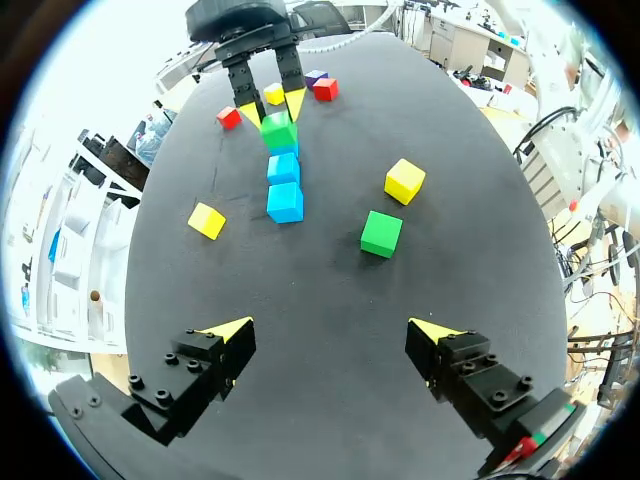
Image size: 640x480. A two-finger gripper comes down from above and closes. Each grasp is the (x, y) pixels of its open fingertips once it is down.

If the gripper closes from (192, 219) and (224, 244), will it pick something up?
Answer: Yes

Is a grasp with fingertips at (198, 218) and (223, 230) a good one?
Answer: Yes

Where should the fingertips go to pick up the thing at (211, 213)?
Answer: [[201, 242], [219, 206]]

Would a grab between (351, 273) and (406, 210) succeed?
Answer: Yes

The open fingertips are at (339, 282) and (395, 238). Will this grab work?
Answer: No

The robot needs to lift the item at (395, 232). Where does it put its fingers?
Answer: [[354, 231], [405, 246]]

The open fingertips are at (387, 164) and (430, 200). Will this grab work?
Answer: Yes

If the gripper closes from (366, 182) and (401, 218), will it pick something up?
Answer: No

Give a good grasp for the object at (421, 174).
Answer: [[383, 173], [423, 201]]

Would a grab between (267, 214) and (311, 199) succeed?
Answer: Yes

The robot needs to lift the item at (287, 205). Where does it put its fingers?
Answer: [[264, 208], [315, 205]]

